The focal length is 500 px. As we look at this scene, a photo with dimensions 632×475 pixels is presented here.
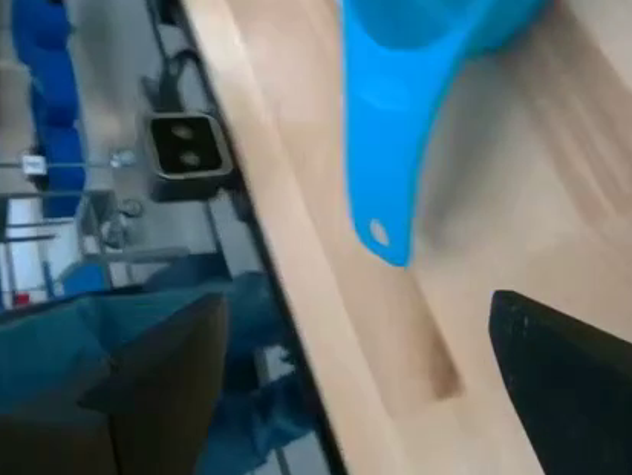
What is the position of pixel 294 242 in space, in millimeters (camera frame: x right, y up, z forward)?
(-11, -3, 261)

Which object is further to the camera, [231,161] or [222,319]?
[231,161]

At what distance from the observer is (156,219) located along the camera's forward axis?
2.63 meters

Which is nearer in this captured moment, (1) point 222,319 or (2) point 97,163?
(1) point 222,319

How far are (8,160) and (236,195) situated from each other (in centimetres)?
310.3

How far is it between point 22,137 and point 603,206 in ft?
11.33

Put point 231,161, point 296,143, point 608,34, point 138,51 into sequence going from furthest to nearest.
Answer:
point 138,51, point 231,161, point 296,143, point 608,34

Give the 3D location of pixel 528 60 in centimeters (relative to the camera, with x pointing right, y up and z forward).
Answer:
(6.3, 5.3, 14.6)

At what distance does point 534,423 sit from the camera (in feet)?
0.29

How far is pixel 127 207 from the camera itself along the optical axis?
9.732ft

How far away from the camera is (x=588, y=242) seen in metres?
0.14

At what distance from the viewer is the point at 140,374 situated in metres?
0.07

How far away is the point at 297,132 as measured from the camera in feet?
0.81

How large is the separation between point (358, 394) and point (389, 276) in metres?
0.06

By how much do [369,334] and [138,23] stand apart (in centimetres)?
294.6

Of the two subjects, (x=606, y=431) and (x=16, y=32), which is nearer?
(x=606, y=431)

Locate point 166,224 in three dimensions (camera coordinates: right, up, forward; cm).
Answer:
(-77.1, 6.7, 253.0)

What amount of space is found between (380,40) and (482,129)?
0.144 ft

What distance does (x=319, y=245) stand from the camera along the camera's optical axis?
244 mm

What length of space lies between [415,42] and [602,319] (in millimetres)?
96

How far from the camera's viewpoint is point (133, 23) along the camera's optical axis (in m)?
2.76

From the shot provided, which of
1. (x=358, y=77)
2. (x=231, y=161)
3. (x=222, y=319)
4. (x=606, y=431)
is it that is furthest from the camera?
(x=231, y=161)

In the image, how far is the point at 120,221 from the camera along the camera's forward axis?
120.52 inches
